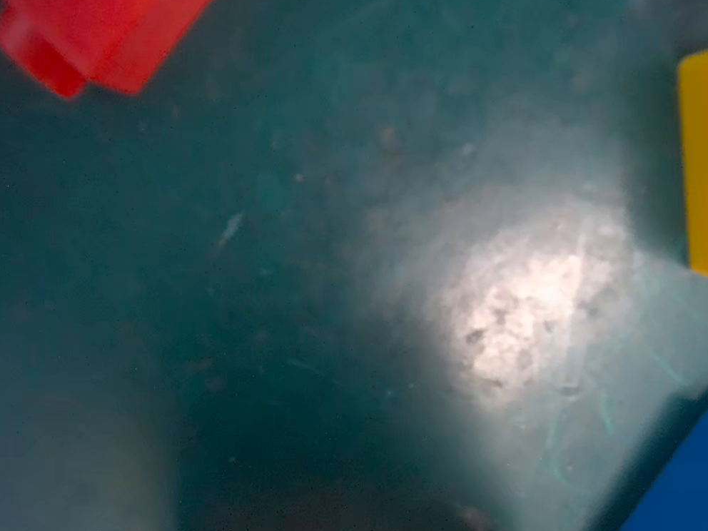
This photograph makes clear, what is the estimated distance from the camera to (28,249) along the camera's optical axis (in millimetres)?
73

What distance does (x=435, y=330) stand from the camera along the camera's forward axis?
82 millimetres

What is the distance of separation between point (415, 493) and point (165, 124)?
0.07 meters

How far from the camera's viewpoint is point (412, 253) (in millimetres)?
78

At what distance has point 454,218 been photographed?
3.06 inches

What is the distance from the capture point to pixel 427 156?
0.07 metres

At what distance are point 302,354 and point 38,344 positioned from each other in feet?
0.14

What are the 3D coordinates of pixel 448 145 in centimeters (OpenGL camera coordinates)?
(1.4, 1.6, -7.5)

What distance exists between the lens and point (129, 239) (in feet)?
0.24

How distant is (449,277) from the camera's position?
0.08 m

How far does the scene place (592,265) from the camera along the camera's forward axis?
0.08 meters

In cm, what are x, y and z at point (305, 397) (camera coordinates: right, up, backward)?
(-0.8, -2.2, -8.2)

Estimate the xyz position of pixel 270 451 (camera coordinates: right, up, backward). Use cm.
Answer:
(-1.5, -3.2, -8.4)

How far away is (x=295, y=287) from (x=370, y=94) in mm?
29

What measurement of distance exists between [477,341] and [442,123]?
3.4 centimetres

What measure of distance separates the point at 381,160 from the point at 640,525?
0.277 feet

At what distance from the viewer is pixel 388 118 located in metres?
0.07

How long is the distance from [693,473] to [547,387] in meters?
0.03
